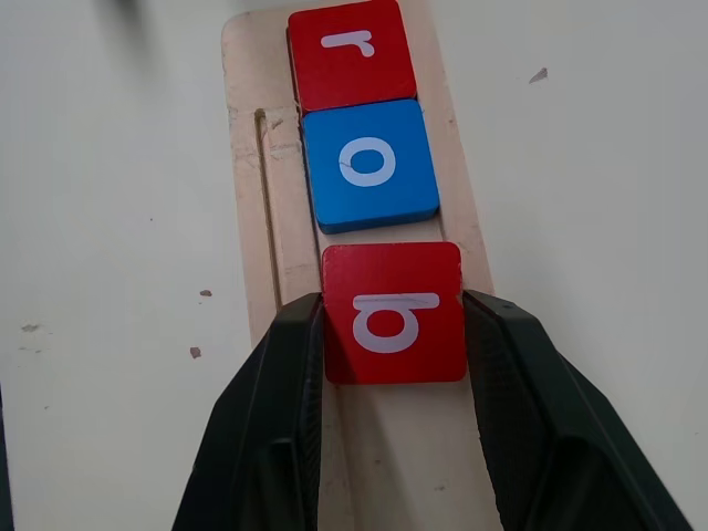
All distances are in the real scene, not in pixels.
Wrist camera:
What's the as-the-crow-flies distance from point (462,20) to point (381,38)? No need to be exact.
Close to 3 cm.
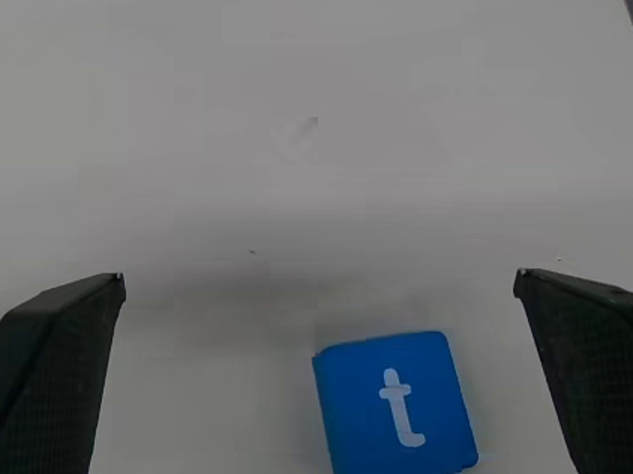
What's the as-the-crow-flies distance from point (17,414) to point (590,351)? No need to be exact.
Close to 7 cm.
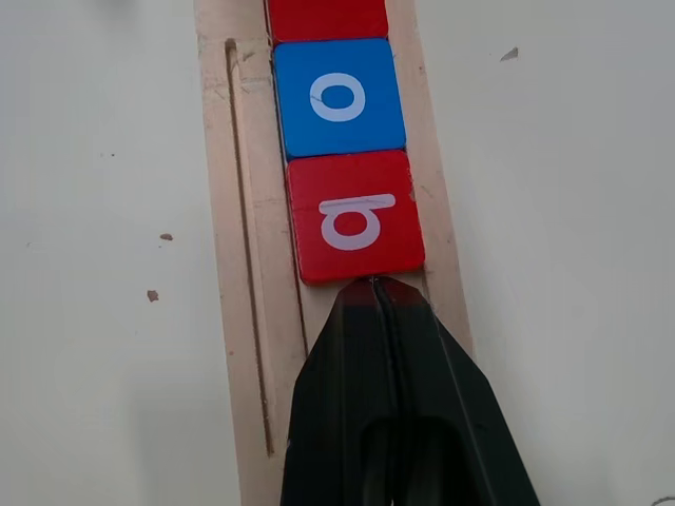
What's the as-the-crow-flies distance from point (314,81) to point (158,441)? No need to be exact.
Close to 10 cm.
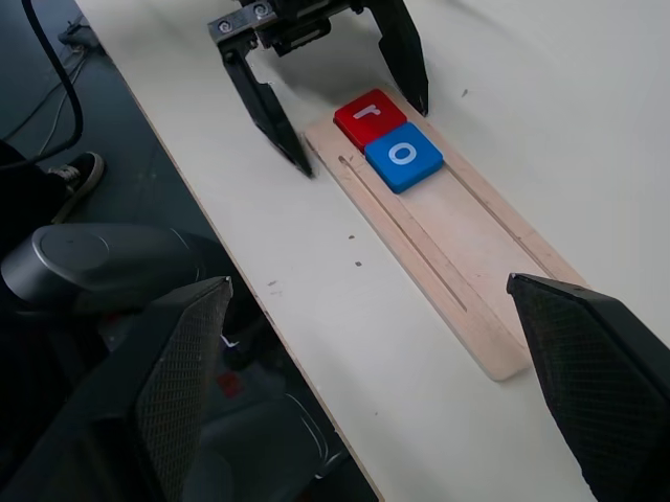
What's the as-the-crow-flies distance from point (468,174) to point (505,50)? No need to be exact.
Close to 9 cm.
